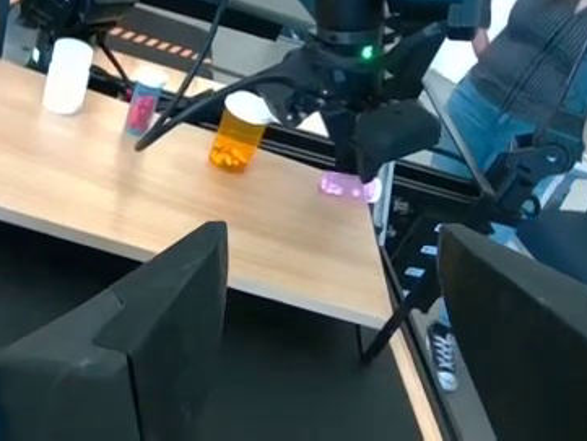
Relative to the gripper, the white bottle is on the left.
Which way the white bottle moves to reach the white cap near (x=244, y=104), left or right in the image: right.
